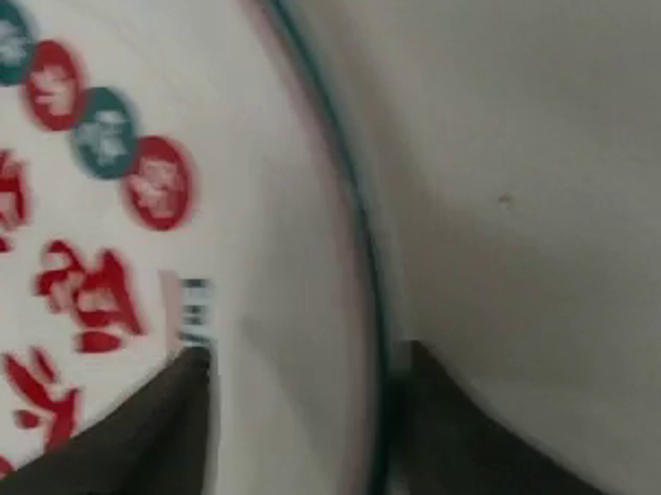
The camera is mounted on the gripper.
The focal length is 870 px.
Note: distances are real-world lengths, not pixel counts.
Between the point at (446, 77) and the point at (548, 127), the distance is 1.8 cm.
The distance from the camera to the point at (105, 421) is 10.7 cm.
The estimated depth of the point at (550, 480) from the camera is 8.5 cm.
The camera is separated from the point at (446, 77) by 13.8 cm.
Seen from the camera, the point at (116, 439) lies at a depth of 10.0 cm.
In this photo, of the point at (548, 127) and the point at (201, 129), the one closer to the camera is the point at (548, 127).
